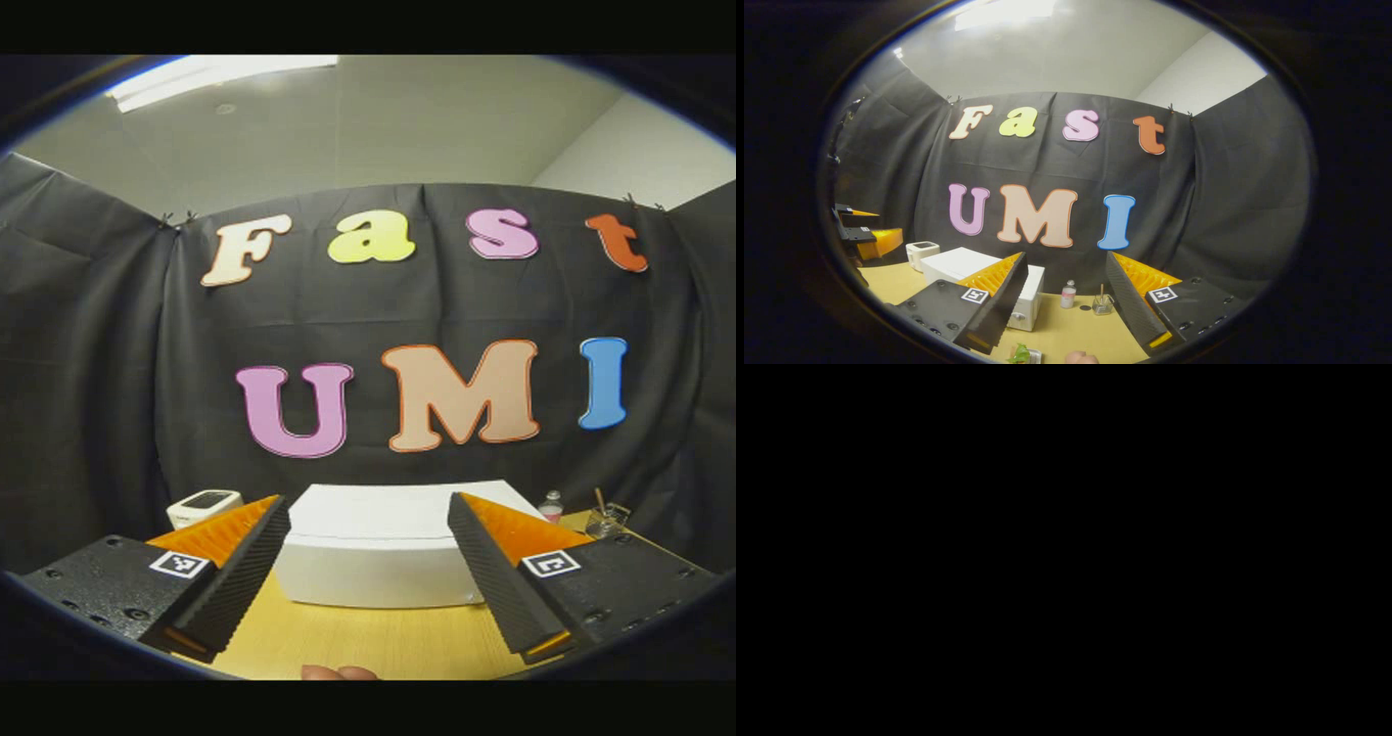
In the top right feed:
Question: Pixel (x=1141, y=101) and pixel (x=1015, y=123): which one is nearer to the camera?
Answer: pixel (x=1015, y=123)

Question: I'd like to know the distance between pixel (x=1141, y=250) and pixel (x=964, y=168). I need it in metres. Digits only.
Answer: 1.072

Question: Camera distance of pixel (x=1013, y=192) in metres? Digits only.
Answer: 0.731

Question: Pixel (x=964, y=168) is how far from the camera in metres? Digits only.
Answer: 0.757

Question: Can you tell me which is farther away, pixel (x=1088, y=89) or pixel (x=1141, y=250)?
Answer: pixel (x=1088, y=89)

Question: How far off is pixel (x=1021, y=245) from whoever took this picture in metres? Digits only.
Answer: 0.693

